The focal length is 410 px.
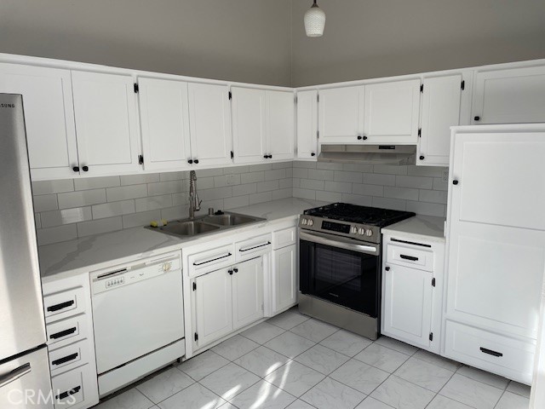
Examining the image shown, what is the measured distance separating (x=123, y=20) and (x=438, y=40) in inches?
105

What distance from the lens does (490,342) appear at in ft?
9.31

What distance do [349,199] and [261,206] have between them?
0.93 m

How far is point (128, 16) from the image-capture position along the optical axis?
10.6 feet

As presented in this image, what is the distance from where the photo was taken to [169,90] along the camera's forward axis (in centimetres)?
311

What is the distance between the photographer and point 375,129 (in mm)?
3633

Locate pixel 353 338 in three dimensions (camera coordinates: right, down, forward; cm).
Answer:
(70, 115, 350)

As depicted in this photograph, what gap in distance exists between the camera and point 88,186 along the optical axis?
3.06 metres

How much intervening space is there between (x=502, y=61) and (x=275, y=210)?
231 centimetres

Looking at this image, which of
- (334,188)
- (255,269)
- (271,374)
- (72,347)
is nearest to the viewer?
(72,347)

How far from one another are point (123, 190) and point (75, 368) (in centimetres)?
137

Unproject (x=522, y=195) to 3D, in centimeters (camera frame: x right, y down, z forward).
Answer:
(159, -6, 260)

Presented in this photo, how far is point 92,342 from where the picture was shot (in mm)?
2516

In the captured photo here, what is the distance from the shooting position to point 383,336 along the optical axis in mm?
3533

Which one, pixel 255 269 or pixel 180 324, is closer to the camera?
pixel 180 324

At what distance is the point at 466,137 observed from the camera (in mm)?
2797

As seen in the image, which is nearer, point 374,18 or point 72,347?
point 72,347

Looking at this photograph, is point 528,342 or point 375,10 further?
point 375,10

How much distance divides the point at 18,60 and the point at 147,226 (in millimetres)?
1535

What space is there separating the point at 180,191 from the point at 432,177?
7.42 ft

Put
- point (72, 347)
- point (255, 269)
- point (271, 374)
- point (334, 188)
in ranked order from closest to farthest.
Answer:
1. point (72, 347)
2. point (271, 374)
3. point (255, 269)
4. point (334, 188)

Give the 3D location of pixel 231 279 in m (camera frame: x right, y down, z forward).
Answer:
(-0.34, 0.61, 3.34)

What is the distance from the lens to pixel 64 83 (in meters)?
2.54
